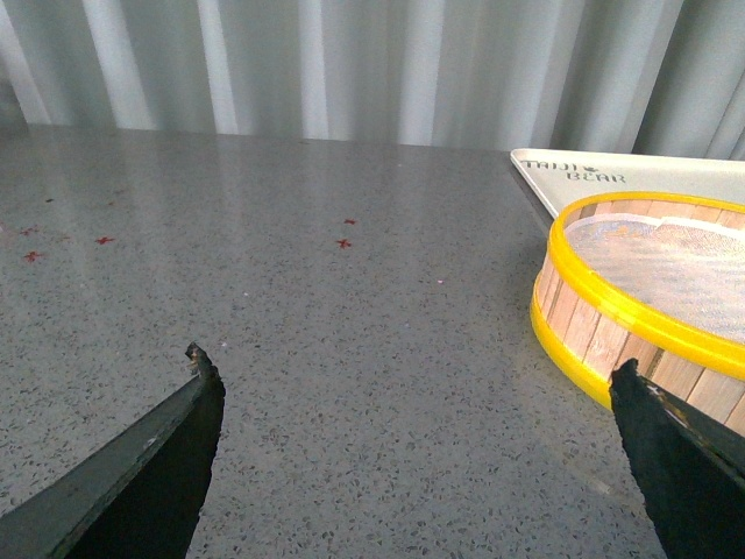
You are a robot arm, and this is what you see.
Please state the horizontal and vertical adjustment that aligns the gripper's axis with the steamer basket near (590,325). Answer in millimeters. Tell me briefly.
Go 114 mm to the right and 79 mm down.
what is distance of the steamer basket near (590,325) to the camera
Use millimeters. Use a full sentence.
The camera sees the steamer basket near (590,325) at a depth of 259 mm.
